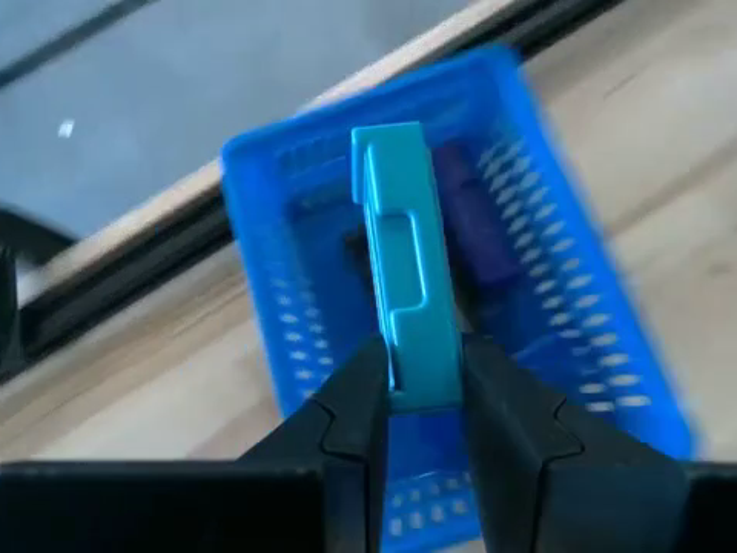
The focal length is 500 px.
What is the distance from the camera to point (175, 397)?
0.732ft

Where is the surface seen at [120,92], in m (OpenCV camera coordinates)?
(-0.636, -0.471, 1.276)

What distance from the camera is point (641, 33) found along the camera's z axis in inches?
9.48

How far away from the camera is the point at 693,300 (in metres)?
0.201

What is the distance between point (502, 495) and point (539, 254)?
0.413 feet

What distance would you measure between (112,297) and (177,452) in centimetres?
7.7

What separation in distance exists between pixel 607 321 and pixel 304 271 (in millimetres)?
125

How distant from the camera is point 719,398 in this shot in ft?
0.620

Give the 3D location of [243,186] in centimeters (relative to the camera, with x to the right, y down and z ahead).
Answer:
(-4.7, -3.4, 18.9)

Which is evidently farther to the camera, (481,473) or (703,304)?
(703,304)

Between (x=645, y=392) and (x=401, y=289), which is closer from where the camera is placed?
(x=401, y=289)

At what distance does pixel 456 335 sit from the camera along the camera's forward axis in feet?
0.326

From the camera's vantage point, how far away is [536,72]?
0.799 ft

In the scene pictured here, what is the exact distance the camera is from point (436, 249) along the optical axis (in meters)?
0.104

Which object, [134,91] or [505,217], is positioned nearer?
[505,217]

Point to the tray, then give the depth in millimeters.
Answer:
[278,169], 205 millimeters

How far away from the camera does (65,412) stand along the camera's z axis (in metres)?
0.230

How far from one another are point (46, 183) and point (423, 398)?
1.398m

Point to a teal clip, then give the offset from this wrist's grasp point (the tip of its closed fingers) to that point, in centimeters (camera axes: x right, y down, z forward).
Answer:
(398, 263), offset (-0.5, -2.3, -0.6)
